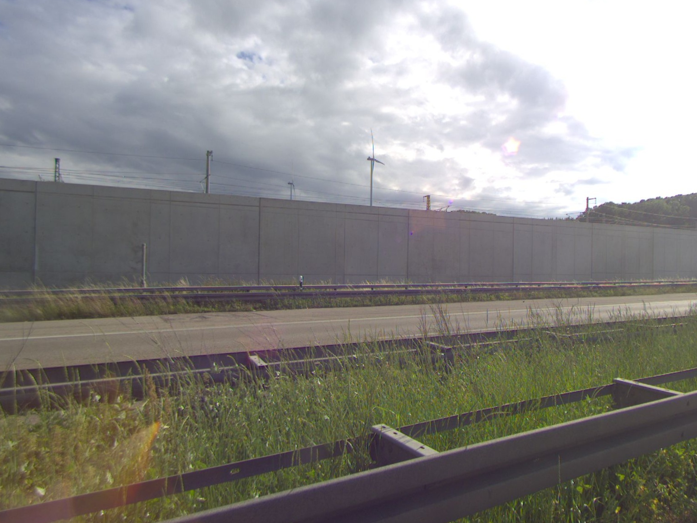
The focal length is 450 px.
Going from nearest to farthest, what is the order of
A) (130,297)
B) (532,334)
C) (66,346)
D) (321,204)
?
(532,334) < (66,346) < (130,297) < (321,204)

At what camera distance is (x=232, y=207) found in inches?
952

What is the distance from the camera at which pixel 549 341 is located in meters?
5.18

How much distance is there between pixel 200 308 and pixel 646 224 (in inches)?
1749

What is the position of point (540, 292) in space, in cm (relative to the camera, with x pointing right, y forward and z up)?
(1160, 2643, -178)

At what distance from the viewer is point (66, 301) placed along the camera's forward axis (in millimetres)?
15500

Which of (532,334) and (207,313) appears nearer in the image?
(532,334)

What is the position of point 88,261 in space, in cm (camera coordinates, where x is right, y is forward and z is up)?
(-1197, 2117, 1)

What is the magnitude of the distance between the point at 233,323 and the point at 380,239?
690 inches

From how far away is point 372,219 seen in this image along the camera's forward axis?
2834cm

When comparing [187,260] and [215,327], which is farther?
[187,260]

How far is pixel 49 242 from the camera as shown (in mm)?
20501

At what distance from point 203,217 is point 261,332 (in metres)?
14.5

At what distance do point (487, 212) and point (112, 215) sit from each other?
2444cm

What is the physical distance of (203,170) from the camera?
143 feet

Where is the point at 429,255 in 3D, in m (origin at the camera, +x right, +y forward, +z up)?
(5.59, 30.50, 0.38)

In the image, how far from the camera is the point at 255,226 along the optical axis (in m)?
24.8

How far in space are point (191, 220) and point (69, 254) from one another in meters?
5.46

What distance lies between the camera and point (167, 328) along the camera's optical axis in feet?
36.8

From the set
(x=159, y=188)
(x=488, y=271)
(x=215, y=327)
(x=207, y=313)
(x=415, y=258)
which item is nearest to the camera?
(x=215, y=327)

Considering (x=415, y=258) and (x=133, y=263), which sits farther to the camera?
(x=415, y=258)

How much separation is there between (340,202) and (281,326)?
16.7 metres

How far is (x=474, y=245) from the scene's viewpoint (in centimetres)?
3249
